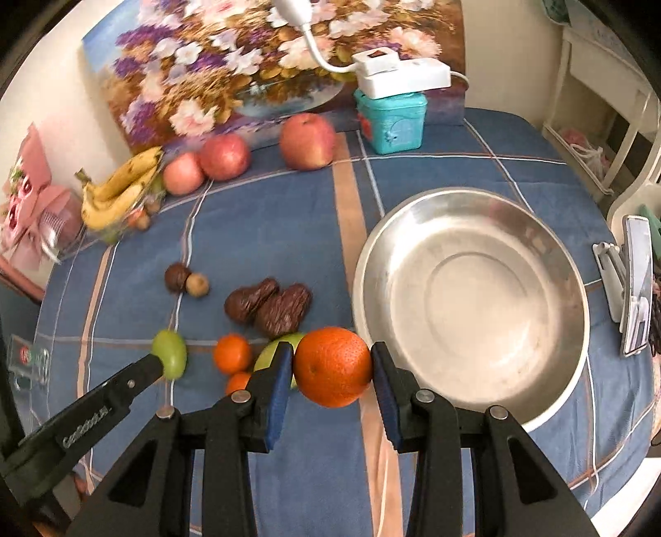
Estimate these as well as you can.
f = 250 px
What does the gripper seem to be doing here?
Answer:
It seems to be picking up or moving an orange fruit, perhaps to put it in the metal bowl.
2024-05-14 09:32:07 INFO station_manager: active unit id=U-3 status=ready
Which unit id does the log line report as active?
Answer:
U-3
quick check: the teal box at x=392, y=122 or the spot at pixel x=179, y=223 closer to cam?
Answer:
the teal box at x=392, y=122
The spot at pixel x=339, y=438 and the spot at pixel x=515, y=123: which one is nearer to the camera?
Answer:
the spot at pixel x=339, y=438
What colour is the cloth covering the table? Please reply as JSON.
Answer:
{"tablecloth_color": "blue"}
The spot at pixel x=339, y=392 is how far from the camera, in metres?
Answer:
0.104 m
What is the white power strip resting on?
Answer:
a small teal container
